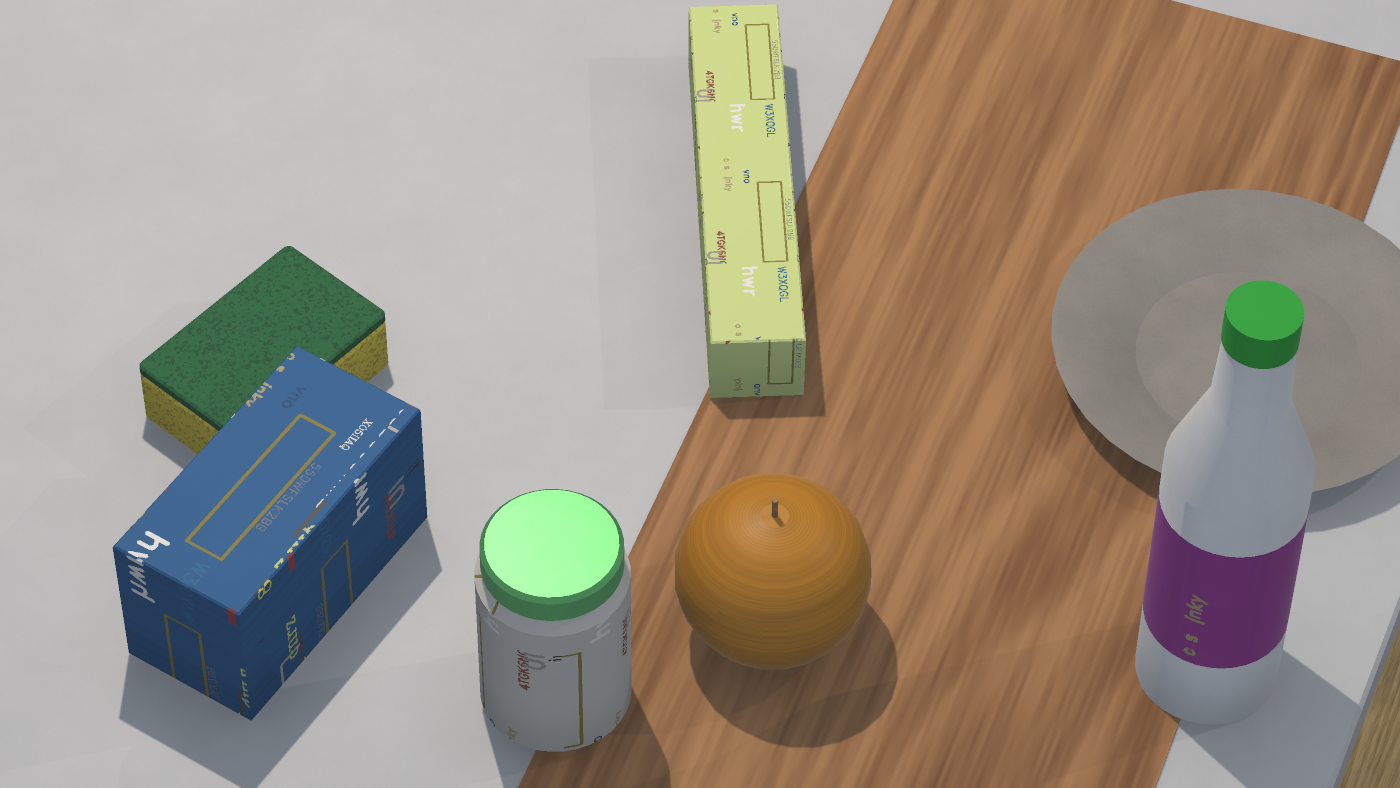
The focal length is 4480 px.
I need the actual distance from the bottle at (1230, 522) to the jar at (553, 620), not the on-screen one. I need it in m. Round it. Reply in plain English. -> 0.3 m
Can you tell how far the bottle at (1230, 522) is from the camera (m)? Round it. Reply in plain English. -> Roughly 1.8 m.
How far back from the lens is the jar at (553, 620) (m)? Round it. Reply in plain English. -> 1.8 m, roughly.
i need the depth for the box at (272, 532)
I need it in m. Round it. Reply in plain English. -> I'd estimate 1.8 m.
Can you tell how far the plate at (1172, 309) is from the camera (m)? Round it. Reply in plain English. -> 2.0 m or so.
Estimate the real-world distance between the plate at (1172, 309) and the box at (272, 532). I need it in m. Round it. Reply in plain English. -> About 0.4 m, straight-line.
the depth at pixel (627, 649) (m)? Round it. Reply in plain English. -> Estimated at 1.8 m.
